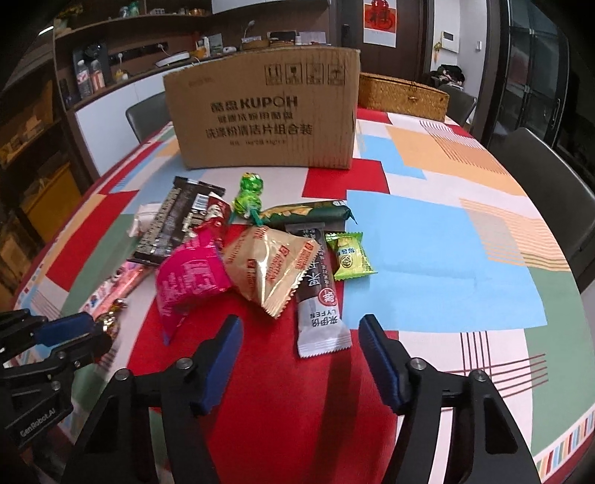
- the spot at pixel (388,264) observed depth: 173 mm
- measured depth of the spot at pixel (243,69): 174 mm
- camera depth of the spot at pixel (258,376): 123 mm
